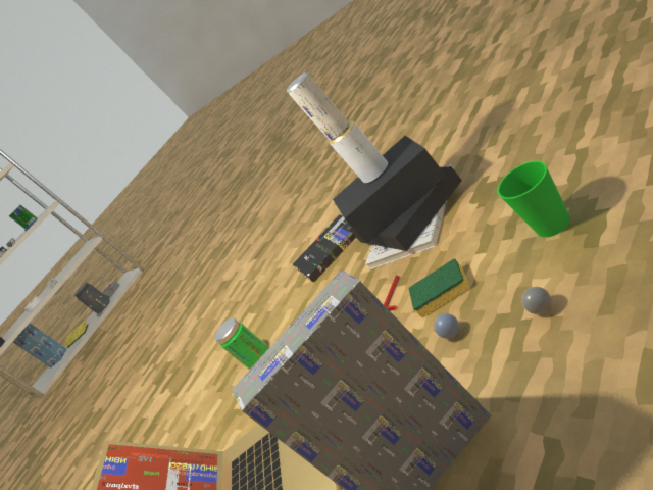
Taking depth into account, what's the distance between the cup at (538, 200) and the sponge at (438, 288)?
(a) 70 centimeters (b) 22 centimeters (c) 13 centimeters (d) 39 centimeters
b
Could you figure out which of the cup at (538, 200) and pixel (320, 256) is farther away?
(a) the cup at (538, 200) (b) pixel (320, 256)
b
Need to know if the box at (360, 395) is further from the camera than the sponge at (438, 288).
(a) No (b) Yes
a
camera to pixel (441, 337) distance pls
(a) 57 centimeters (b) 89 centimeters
b
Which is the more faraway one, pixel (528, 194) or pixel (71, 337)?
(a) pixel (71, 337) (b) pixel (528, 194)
a
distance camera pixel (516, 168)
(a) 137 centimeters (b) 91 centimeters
b
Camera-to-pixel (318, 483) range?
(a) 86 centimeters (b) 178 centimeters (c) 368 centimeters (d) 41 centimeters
a
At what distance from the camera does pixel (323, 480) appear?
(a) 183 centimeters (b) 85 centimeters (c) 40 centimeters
b
